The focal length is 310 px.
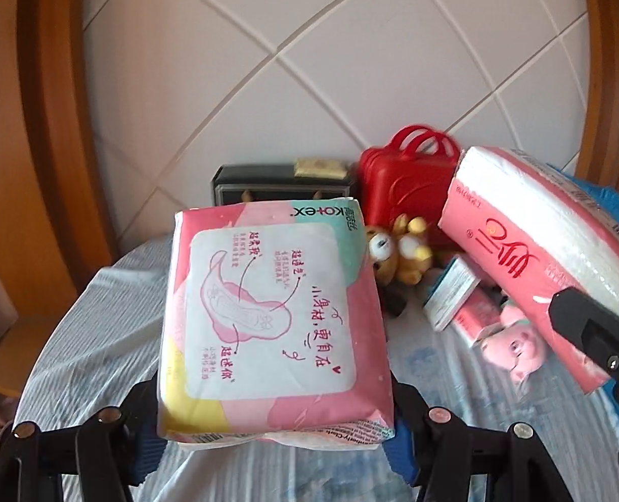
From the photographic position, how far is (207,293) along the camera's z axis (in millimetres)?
92

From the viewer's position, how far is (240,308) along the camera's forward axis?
0.090 metres

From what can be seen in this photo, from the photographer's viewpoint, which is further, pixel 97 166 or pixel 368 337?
pixel 97 166

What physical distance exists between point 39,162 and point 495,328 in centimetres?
97.0

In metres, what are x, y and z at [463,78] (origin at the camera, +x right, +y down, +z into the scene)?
(0.407, -0.445, 0.638)

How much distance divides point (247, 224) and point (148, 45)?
2.164ft

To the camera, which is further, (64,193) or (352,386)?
(64,193)

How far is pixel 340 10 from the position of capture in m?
0.523

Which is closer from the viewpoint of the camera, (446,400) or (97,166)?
(446,400)

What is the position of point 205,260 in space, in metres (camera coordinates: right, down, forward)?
(-0.034, 0.003, 0.098)

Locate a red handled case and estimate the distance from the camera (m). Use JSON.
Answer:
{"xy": [409, 174], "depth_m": 0.566}

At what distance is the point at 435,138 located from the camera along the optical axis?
0.602 metres

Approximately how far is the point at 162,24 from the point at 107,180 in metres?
0.392

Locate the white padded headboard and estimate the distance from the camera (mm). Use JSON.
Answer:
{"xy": [323, 58], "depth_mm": 576}

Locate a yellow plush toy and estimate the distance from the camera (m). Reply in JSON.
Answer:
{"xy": [404, 250], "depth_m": 0.548}

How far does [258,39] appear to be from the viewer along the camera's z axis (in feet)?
1.749

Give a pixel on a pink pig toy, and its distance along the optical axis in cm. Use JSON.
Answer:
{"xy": [516, 346], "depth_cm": 41.2}

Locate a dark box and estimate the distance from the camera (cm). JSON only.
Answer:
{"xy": [273, 182], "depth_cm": 55.7}

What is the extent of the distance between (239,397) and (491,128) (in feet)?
3.028

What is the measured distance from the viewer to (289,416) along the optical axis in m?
0.076

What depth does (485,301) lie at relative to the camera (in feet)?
1.630

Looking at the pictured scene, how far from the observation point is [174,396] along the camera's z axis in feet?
0.249
